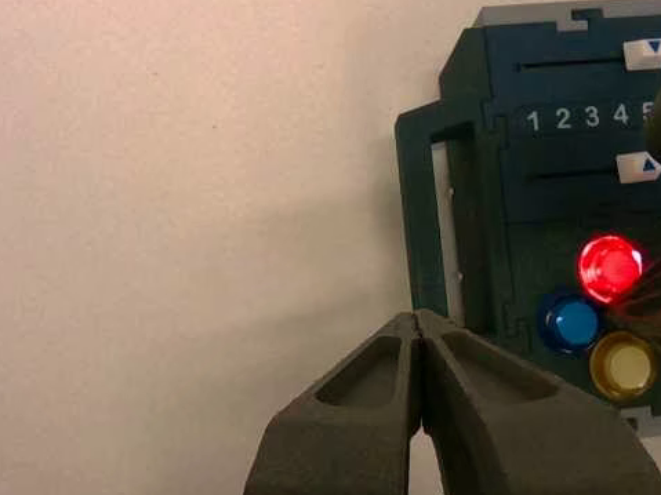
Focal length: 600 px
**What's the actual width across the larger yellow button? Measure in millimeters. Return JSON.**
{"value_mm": 30}

